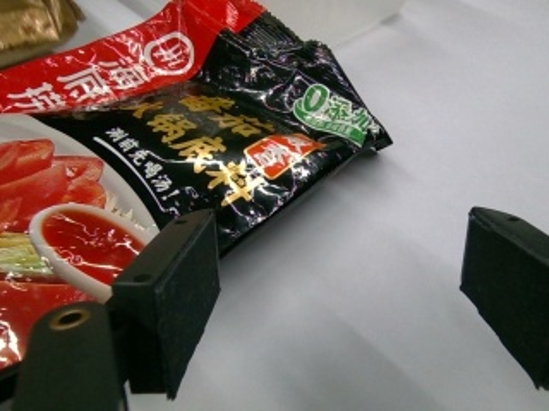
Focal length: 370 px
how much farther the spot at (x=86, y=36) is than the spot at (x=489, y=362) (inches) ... 5.3
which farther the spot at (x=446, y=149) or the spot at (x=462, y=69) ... spot at (x=462, y=69)
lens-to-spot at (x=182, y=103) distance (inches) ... 6.7
